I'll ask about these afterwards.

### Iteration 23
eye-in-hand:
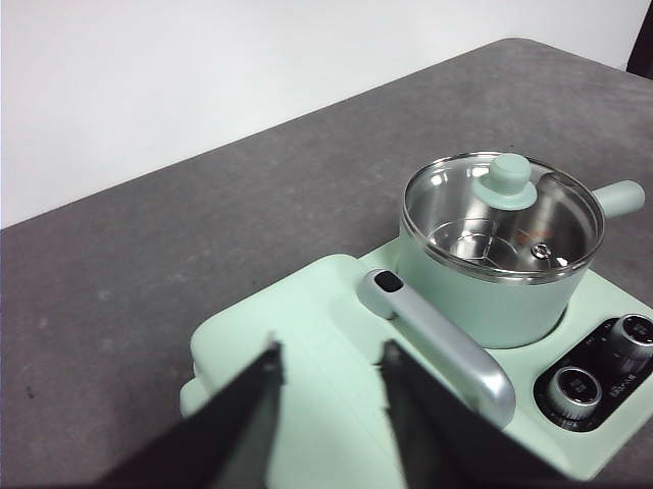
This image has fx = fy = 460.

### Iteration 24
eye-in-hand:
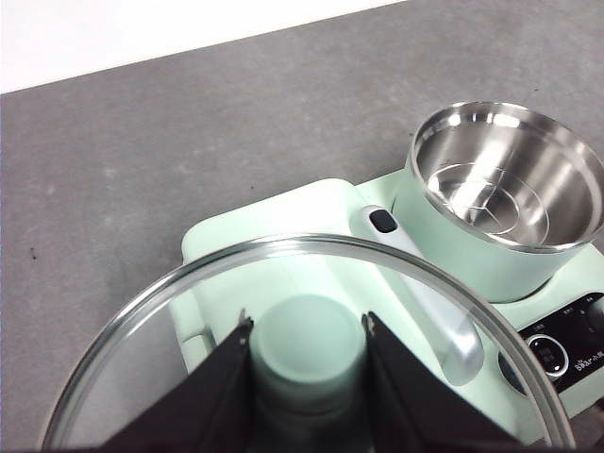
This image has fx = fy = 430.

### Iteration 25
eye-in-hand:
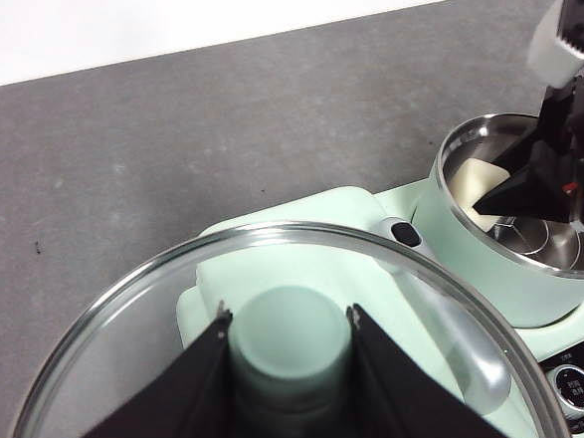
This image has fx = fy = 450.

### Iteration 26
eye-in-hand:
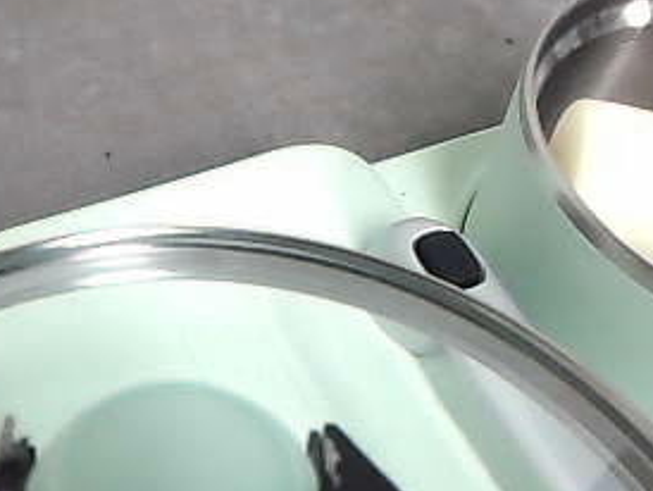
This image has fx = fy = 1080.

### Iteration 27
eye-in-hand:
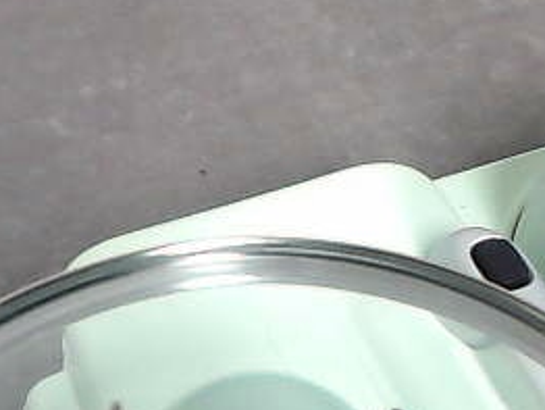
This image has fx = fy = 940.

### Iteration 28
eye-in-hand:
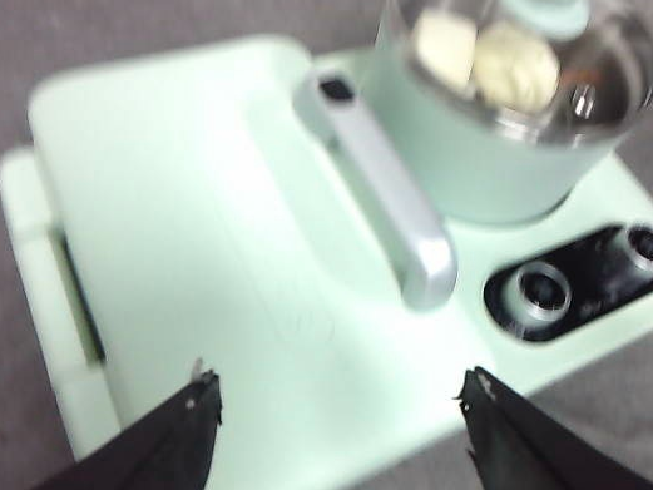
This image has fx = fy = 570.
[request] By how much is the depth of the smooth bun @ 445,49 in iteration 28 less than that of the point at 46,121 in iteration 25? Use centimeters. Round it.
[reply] 23
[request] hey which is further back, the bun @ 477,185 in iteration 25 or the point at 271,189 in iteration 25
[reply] point at 271,189 in iteration 25
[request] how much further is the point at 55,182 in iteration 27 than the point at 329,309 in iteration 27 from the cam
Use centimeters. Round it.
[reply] 30
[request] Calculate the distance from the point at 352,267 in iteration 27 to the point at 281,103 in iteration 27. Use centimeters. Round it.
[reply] 36
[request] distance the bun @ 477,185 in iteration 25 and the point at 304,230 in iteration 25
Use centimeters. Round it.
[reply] 22
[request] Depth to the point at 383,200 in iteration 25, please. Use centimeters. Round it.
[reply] 43
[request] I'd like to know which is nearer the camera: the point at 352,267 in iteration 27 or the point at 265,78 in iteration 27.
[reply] point at 352,267 in iteration 27
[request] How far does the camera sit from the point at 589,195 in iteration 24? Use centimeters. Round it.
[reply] 35
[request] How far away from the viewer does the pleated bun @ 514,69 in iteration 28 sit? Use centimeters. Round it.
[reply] 33
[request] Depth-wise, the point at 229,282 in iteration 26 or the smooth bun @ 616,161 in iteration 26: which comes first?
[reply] point at 229,282 in iteration 26
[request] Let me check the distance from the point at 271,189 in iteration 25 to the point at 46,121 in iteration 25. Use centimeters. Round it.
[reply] 29
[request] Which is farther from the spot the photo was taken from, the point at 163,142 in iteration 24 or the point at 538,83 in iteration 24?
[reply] point at 538,83 in iteration 24
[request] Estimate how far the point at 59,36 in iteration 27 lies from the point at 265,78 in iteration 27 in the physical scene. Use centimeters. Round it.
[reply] 13
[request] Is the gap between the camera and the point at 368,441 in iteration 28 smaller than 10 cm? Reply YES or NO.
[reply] NO
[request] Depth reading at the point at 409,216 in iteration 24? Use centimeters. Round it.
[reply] 36
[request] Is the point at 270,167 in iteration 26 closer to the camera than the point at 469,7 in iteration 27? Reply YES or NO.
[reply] YES
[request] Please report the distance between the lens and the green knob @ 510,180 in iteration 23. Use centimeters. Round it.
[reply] 35
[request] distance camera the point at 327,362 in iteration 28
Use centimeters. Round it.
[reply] 26
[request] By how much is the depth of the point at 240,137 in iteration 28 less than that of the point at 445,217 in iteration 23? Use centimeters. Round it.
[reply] 12
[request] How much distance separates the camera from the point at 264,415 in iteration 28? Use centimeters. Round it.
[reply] 24
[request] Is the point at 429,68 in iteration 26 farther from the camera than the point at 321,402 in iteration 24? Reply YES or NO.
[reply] YES
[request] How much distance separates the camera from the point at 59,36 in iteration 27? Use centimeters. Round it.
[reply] 56
